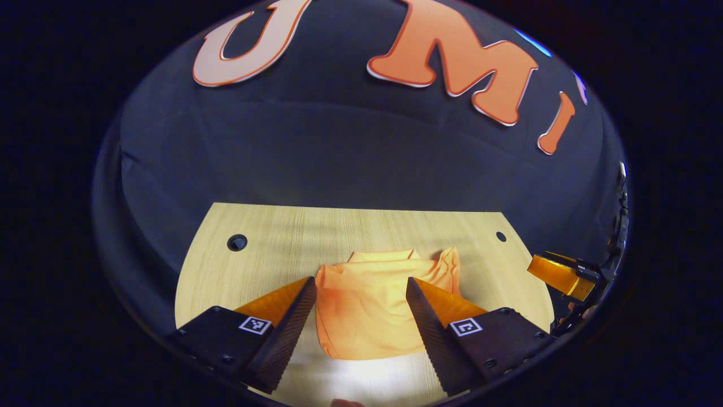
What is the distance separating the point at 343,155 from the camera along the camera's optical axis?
1.154 ft

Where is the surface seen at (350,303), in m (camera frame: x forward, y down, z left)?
(0.307, 0.217, 0.021)

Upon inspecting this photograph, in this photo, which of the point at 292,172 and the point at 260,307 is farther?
the point at 292,172

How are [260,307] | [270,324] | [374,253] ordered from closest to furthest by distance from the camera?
[270,324] < [260,307] < [374,253]

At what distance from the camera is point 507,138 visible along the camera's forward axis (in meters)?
0.302

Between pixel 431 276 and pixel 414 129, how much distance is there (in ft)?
1.186

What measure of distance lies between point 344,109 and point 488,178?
45.1cm

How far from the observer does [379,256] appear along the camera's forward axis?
39.8cm

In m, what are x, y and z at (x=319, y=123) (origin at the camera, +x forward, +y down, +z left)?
(0.285, -0.167, 0.074)

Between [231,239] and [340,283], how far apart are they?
299mm

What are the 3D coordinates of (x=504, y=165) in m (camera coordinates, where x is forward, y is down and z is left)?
(0.386, -0.133, -0.413)

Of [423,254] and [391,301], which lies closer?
[391,301]

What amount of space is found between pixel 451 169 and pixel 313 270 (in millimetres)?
417

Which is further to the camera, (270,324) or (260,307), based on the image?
(260,307)

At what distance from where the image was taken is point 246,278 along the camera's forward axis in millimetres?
302

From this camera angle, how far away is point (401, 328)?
28.0 cm

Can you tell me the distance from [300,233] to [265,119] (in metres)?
0.304

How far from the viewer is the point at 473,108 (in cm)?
25.0

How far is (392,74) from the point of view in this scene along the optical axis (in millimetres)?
201

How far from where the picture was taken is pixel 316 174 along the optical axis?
0.392 metres

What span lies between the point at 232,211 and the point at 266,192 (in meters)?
0.142

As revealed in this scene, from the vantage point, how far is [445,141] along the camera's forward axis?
0.325 meters

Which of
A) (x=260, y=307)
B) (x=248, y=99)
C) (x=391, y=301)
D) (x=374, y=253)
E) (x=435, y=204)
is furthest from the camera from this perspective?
(x=435, y=204)
